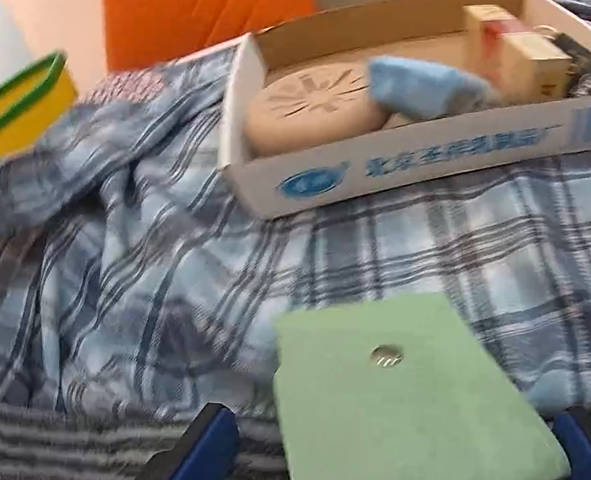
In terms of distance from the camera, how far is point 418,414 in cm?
10.2

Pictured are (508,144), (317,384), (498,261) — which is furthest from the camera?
(508,144)

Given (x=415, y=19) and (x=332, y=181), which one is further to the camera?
(x=415, y=19)

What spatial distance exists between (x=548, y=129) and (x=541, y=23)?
0.164m

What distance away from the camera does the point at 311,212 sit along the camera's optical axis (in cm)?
21.4

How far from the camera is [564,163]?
182 millimetres

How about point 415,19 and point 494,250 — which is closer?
point 494,250

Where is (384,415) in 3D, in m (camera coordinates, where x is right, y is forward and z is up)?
(0.023, 0.104, -0.048)

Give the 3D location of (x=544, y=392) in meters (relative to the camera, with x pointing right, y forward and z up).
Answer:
(0.081, 0.113, -0.050)

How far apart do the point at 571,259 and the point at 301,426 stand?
5.19 inches

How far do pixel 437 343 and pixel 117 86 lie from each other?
0.406 m

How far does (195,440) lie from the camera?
9.1cm

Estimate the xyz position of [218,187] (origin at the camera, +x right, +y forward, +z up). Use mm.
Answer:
(-49, 257, 33)

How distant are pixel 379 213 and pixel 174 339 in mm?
114

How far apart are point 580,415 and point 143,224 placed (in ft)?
0.737

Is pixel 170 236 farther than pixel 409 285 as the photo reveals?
Yes

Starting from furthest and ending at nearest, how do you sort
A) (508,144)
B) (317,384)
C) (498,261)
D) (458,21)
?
(458,21) → (508,144) → (498,261) → (317,384)

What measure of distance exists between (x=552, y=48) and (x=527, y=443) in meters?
0.189

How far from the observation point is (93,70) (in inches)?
59.03

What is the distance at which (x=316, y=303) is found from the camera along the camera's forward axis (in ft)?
0.588

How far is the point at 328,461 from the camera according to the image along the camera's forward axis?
0.095m

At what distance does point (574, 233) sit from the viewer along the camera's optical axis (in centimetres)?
15.9

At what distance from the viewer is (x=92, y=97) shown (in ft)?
1.224
